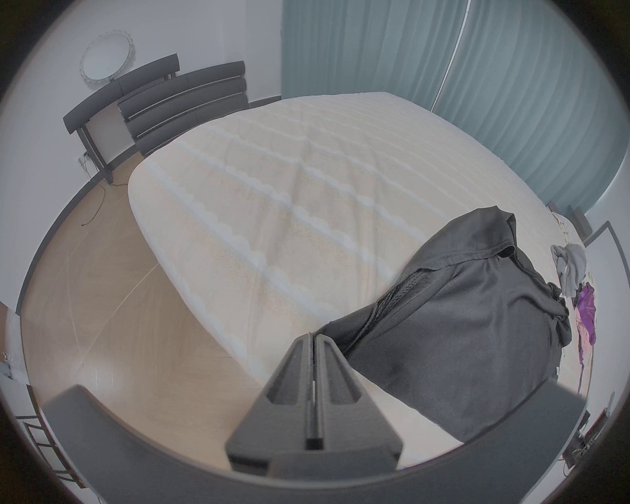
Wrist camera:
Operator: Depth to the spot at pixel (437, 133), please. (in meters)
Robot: 0.476
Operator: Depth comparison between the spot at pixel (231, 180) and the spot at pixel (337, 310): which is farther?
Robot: spot at pixel (231, 180)
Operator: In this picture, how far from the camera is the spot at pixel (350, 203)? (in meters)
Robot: 0.213
